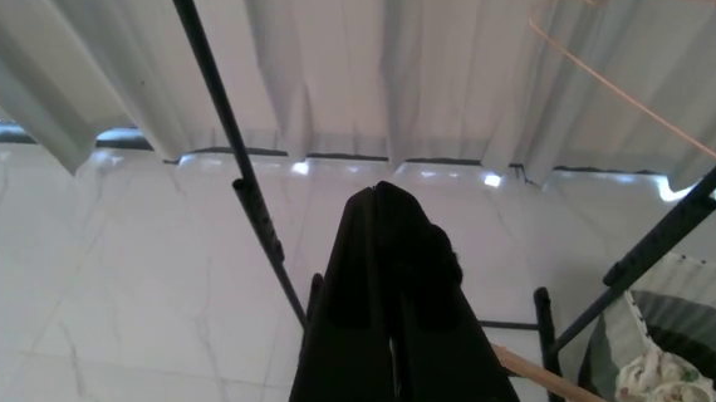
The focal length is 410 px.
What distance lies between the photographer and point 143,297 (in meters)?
1.360

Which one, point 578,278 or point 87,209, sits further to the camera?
point 87,209

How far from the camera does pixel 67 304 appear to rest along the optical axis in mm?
1353

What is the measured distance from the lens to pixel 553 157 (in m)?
1.463

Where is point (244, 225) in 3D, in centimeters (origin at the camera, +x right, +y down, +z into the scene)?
(-43.0, 9.4, 151.6)

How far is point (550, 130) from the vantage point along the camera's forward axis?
138.1cm

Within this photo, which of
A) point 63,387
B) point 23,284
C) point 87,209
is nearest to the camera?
point 63,387

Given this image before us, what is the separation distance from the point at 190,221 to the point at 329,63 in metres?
0.791

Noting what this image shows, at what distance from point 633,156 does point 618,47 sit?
51.8cm

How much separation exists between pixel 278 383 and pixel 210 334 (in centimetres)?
28.1

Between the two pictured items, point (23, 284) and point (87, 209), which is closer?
point (23, 284)

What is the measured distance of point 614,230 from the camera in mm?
1454

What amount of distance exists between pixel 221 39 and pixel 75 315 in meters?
1.056

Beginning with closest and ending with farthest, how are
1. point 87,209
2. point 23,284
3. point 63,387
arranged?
point 63,387 < point 23,284 < point 87,209

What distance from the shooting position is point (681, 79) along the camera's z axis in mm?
1243

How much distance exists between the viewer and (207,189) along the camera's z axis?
63.95 inches

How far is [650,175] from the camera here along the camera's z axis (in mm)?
1577

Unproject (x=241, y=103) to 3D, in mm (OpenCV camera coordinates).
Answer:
(-444, -370, 1542)

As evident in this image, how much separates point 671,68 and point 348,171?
1.087 meters

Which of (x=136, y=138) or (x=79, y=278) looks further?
(x=136, y=138)

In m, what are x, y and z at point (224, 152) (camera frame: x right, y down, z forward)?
(-0.574, -0.205, 1.722)

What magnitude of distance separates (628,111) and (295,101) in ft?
3.700

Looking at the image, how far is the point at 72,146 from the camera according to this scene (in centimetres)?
164.8
